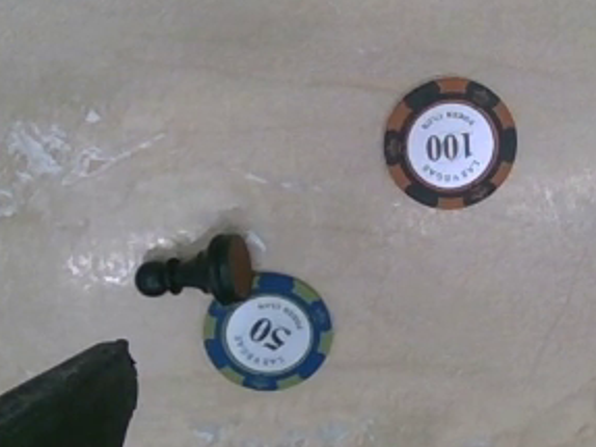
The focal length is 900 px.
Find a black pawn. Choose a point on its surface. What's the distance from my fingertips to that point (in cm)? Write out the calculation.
Where the fingertips would meet: pixel (383, 364), depth: about 14.8 cm
Black pawn: pixel (219, 273), depth: about 25.5 cm
Forward = object depth - fingertip depth = 25.5 - 14.8 = 10.7 cm
Right of the fingertips: about -5.3 cm
Down from the fingertips: about -0.8 cm
Total distance = sqrt(forward^2 + right^2 + down^2) = sqrt(10.7^2 + (-5.3)^2 + (-0.8)^2) = 12.0 cm
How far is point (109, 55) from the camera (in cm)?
24.8
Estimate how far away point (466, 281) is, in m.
0.284
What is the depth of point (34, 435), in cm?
10.8
